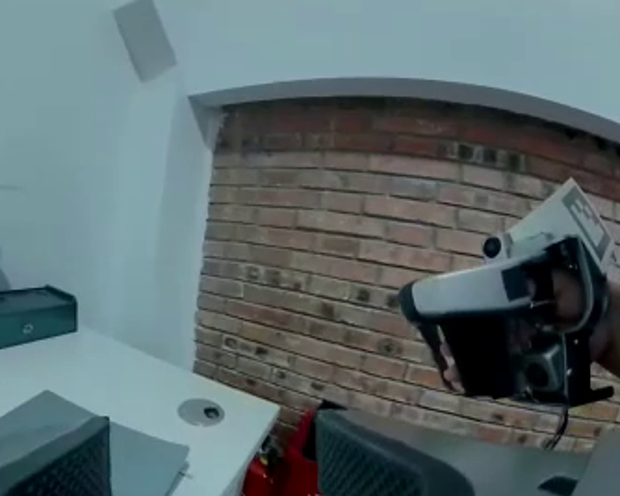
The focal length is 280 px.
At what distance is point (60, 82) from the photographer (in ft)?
1.426

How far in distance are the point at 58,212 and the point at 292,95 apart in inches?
26.52

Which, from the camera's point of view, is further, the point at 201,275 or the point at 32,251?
the point at 201,275

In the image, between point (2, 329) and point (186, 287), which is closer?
point (2, 329)

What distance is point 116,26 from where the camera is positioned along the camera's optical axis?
0.557 m

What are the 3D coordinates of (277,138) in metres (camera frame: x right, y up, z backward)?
(-0.084, 0.325, -0.817)

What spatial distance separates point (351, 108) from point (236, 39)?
0.366m

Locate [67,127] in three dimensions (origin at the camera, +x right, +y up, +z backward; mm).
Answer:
(-539, 313, -476)

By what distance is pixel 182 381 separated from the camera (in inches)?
15.13

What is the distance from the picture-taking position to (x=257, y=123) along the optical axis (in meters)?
0.832

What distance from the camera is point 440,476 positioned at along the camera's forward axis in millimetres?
50

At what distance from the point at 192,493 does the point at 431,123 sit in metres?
0.890

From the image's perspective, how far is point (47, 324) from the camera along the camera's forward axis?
358mm

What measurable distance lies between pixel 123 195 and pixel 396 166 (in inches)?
29.44

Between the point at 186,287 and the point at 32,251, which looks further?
the point at 186,287

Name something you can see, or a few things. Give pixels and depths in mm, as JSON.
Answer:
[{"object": "notebook", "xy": [149, 463], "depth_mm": 193}]

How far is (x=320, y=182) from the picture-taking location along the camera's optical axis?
0.790 meters

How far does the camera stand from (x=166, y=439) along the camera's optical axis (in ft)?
0.813
